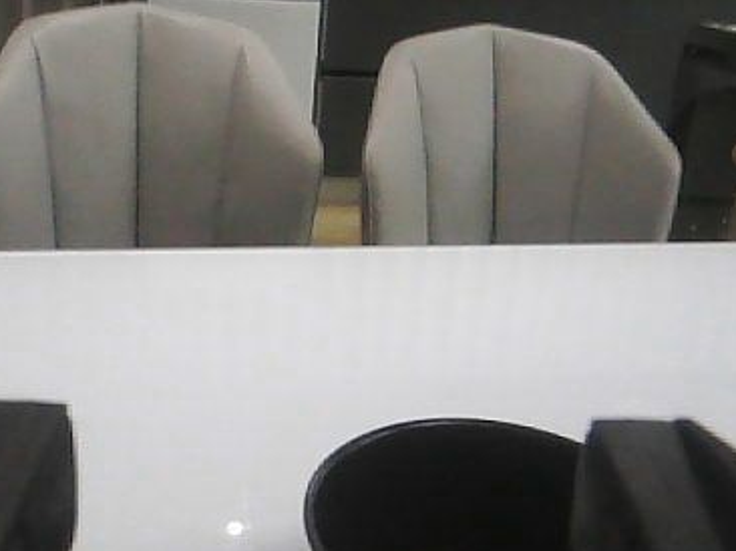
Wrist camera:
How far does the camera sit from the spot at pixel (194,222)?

1.40 m.

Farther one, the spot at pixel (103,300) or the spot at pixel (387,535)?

The spot at pixel (103,300).

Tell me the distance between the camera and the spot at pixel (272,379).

0.72 m.

